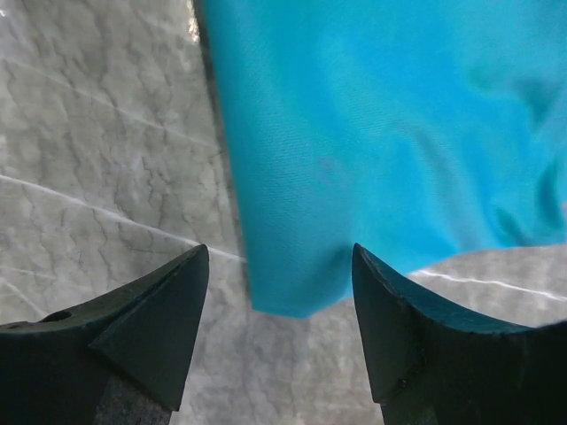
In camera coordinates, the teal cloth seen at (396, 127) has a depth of 16.1 cm.
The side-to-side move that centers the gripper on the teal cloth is 5.4 cm to the right.
